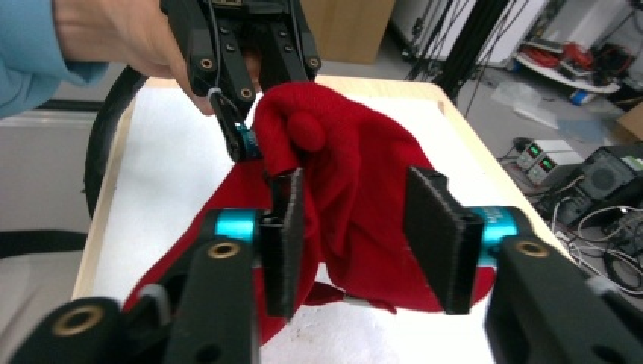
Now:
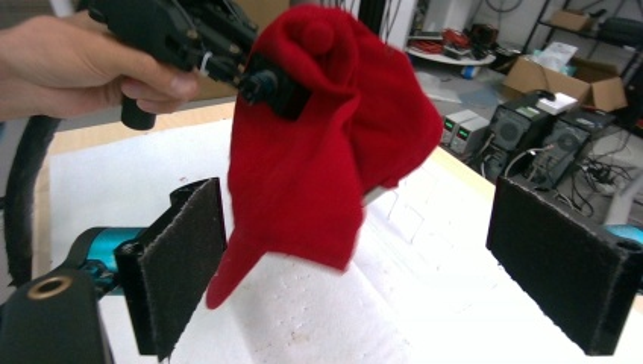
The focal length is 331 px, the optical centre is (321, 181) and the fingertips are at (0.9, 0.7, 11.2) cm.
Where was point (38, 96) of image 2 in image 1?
[128, 53]
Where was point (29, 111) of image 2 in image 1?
[122, 60]
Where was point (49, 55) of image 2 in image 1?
[131, 27]
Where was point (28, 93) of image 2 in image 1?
[122, 48]
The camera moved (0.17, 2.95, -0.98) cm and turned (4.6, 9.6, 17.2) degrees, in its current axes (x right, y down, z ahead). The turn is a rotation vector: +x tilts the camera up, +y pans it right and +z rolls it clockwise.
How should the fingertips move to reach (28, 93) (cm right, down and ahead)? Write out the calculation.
Same point in image 1: (122, 48)
Lens distortion: small
Without the rotation = (122, 48) rotated by (-4.6, -9.6, -17.2) degrees = (12, 142)
Shift in y = 142 − 93 = 49 px
Pixels from centre = 142 − 181 = -39 px
Depth = (focal length × move down − pixels from centre × move ahead) / shift = (331 × 2.95 − (-39) × (-0.98)) / 49 = (976.45 − 38.22) / 49 = 938.23 / 49 = 19.1 cm
Right of the camera ≈ -17.1 cm
Down from the camera ≈ -5.1 cm
Offset = (right, down, depth) − fingertips = (-17.1, -5.1, 19.1) − (0.9, 0.7, 11.2) = (-18.0, -5.8, 7.9) cm
Is that point where the fingertips would close? no
